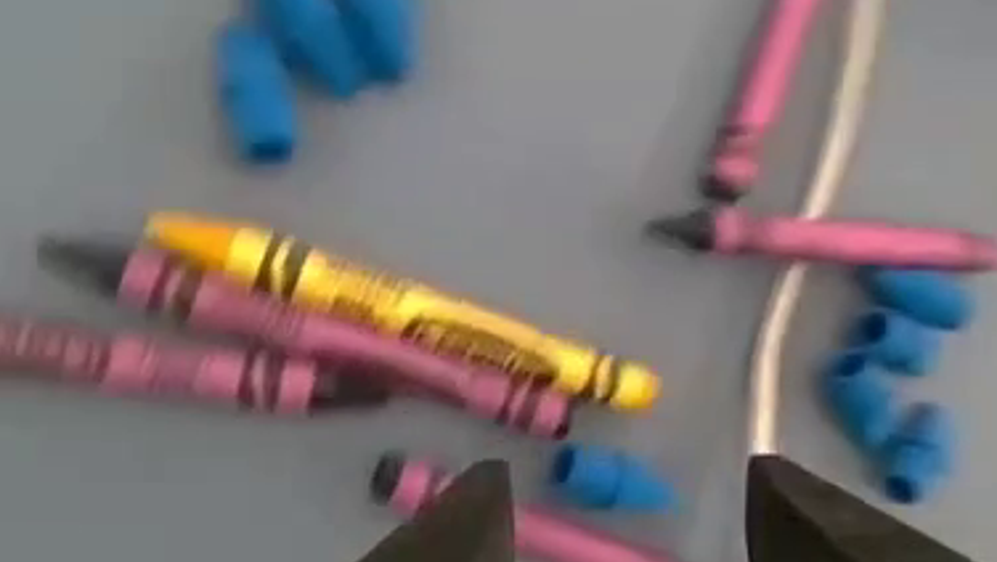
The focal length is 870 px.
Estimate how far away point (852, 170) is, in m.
0.186
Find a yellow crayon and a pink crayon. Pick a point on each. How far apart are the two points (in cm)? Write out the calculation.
Yellow crayon: at (277, 263), depth ≈ 14.1 cm
Pink crayon: at (555, 539), depth ≈ 15.8 cm
Offset in the image plane ≈ 6.7 cm
Depth offset = 15.8 − 14.1 = 1.7 cm
Distance = √(offset in the image plane² + depth offset²) = √(6.7² + 1.7²) = 6.9 cm
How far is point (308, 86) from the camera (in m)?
0.148
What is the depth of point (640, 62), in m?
0.169
